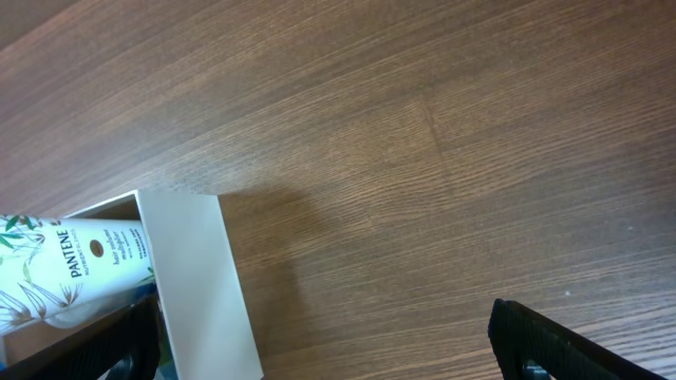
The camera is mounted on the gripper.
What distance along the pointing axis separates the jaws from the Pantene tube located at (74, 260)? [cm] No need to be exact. 10 centimetres
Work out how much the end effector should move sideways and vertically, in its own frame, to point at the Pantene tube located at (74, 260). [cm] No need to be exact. 16 centimetres to the left, 5 centimetres down
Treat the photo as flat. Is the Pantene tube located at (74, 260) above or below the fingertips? above
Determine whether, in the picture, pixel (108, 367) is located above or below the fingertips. below
